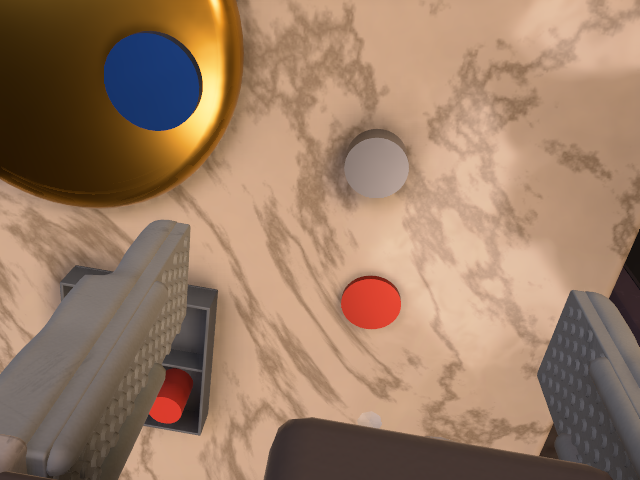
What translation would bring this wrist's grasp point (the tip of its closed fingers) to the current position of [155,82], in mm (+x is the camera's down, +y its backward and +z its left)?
(-126, -267, 128)

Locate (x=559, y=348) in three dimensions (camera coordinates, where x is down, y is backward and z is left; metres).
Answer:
(0.027, -0.151, -0.059)

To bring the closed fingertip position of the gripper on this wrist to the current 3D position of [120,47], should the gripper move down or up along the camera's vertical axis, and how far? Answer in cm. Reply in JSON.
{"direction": "up", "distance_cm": 14.7}

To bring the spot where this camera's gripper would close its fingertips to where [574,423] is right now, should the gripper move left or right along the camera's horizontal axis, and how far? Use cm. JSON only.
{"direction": "right", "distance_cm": 4.4}

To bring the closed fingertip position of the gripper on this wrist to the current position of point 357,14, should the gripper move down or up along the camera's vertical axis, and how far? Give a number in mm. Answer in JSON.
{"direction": "up", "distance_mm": 174}

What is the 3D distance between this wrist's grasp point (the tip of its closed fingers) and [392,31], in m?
0.320

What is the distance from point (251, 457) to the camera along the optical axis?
0.635m

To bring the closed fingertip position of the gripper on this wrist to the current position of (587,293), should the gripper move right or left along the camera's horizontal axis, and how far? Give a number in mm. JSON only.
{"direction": "right", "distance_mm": 52}

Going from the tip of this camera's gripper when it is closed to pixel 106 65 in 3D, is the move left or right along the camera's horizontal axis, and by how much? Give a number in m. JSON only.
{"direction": "left", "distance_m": 0.161}

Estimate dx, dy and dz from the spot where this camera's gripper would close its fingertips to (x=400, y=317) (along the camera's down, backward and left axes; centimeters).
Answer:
(5.3, -38.2, -5.8)

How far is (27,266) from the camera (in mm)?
548

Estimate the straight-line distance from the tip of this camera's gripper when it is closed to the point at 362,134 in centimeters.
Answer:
31.8

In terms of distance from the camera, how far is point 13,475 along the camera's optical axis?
0.070m

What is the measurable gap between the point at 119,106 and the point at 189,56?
64 millimetres

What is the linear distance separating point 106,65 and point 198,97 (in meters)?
0.066

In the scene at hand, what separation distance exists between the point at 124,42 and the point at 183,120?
2.52 inches

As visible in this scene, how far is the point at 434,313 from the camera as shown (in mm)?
534

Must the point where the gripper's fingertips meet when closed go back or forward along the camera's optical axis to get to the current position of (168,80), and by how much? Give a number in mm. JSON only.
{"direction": "forward", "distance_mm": 265}

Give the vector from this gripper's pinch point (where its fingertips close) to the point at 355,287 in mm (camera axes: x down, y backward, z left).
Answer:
(25, -364, -17)

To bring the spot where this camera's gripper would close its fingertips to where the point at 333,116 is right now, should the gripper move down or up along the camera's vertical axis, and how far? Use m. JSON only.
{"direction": "up", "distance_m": 0.110}
